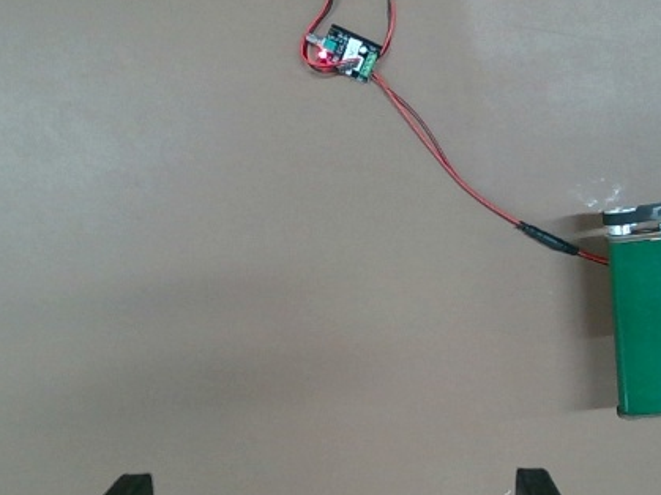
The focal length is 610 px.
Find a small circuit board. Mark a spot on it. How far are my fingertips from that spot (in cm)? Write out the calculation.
Where the fingertips would meet: pixel (338, 485), depth ≈ 16.4 cm
Small circuit board: pixel (349, 49), depth ≈ 53.7 cm
Forward = object depth - fingertip depth = 53.7 - 16.4 = 37.3 cm
Right of the fingertips ≈ -1.4 cm
Down from the fingertips ≈ -24.2 cm
Distance = √(forward² + right² + down²) = √(37.3² + (-1.4)² + (-24.2)²) = 44.5 cm
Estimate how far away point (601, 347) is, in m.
0.577
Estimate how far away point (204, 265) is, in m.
0.584
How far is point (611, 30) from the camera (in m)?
0.532
